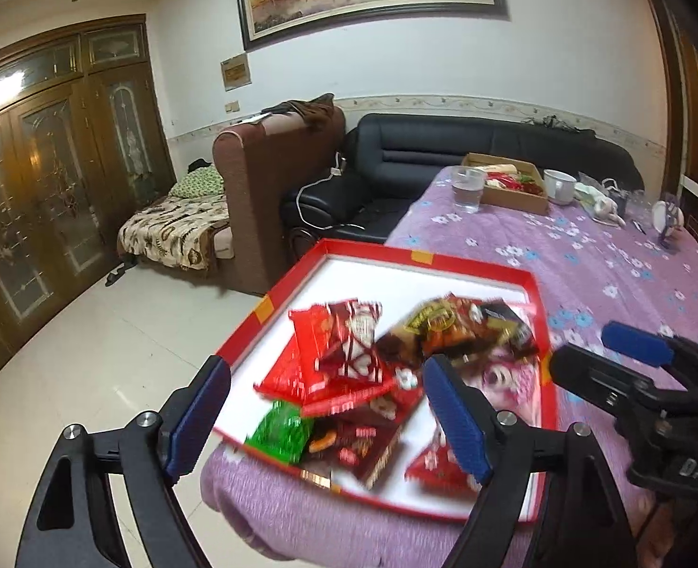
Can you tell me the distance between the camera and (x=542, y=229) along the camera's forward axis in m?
0.43

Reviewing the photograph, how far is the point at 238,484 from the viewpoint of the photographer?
15.8cm

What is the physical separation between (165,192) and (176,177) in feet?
0.78

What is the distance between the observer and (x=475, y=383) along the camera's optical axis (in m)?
0.19

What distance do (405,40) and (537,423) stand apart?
198.2cm

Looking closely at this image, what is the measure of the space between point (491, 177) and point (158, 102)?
3241 millimetres

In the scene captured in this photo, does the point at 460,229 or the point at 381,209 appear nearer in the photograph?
the point at 460,229

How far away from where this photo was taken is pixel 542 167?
1226mm

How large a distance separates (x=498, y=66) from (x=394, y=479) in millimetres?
1954

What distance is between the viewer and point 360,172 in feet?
5.26

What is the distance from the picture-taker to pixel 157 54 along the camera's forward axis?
71.59 inches

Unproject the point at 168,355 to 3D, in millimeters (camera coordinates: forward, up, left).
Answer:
(1254, -371, 908)

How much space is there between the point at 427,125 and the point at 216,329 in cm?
160.3

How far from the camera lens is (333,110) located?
1.45 metres

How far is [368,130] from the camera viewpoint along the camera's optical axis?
5.126 feet

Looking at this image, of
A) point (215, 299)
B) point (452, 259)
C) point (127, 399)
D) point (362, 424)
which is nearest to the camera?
point (362, 424)

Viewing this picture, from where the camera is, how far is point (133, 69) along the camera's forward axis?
1.72 metres

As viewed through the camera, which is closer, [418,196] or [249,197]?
[249,197]

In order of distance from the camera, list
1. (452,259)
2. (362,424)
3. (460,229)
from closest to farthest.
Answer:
(362,424), (452,259), (460,229)

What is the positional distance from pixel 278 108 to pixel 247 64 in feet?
3.50

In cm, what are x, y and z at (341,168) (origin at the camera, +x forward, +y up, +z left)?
(156.7, 65.0, 3.3)

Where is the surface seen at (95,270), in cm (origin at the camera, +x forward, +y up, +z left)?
(197.3, 11.4, 235.8)

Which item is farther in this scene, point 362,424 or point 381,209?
point 381,209
